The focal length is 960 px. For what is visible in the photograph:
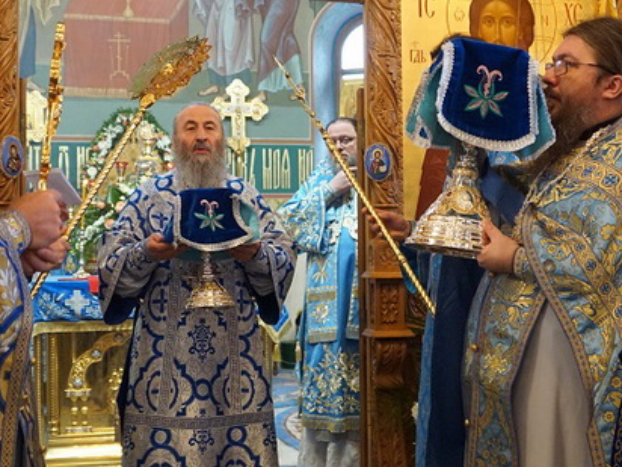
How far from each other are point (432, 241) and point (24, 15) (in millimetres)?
9707

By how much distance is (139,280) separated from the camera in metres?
4.12

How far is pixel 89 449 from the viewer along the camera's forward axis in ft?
22.1

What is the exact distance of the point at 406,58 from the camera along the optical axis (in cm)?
476

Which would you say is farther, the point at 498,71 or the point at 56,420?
the point at 56,420

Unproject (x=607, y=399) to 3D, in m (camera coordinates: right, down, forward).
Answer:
(0.78, 0.44, 2.51)

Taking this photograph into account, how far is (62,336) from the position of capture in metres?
6.77

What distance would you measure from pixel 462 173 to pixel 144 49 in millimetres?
9881

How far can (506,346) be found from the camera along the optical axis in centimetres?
269

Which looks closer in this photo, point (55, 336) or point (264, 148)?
point (55, 336)

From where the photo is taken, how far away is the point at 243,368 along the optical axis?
164 inches

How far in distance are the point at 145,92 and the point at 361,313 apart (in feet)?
5.83

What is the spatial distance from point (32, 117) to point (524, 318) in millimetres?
7745

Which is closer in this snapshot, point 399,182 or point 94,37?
point 399,182

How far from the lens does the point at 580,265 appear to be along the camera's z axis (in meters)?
2.58

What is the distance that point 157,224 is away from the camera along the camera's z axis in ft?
14.0

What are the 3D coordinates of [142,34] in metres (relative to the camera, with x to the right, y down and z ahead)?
(-2.09, -2.48, 12.03)

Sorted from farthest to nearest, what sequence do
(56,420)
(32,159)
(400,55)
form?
(32,159), (56,420), (400,55)

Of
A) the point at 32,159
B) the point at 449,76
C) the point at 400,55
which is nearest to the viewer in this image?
the point at 449,76

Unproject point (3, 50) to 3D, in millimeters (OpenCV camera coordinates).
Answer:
(-1346, -802, 4270)

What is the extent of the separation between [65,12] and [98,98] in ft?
3.58

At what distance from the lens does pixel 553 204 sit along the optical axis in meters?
2.67

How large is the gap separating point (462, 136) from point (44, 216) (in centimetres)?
120
